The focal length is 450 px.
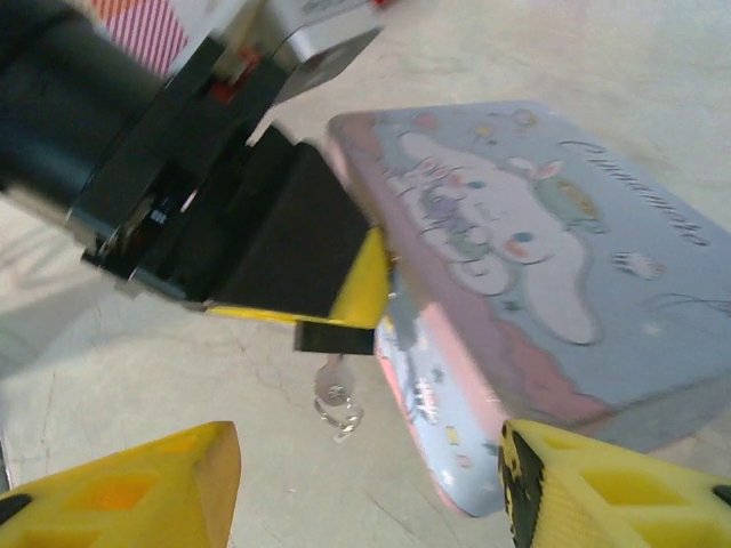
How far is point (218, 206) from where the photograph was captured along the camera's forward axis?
0.134 meters

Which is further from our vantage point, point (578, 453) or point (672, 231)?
point (672, 231)

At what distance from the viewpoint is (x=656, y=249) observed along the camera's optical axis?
0.534 feet

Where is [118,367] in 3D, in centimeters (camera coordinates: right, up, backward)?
(-16.1, -6.1, -29.6)

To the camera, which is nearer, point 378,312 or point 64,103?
point 64,103

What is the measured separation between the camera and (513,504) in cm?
8.6

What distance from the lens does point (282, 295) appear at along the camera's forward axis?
0.133m

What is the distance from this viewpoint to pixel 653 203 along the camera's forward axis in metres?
0.183

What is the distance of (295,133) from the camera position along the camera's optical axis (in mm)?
425

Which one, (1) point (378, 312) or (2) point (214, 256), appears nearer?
(2) point (214, 256)

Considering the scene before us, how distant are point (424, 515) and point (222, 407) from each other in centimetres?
12.8

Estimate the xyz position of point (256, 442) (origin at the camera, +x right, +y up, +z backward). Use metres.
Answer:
(-0.056, -0.090, -0.241)

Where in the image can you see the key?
(334, 392)

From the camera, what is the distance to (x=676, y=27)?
1.269ft

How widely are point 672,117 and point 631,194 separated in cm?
19.1

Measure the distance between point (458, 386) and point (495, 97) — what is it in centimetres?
32.6

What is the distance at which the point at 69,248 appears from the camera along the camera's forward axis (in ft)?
1.298

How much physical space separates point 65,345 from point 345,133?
0.851 feet
